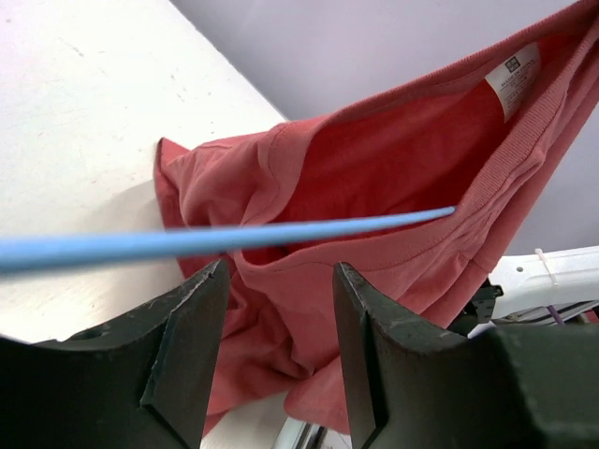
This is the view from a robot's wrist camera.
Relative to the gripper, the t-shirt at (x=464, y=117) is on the right.
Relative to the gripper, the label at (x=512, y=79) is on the right.
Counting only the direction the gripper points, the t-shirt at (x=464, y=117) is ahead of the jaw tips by 9.0 cm.
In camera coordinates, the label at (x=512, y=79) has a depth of 17.7 cm.
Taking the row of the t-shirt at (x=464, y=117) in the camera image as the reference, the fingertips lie below it.
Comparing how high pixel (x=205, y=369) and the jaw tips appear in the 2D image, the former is lower.
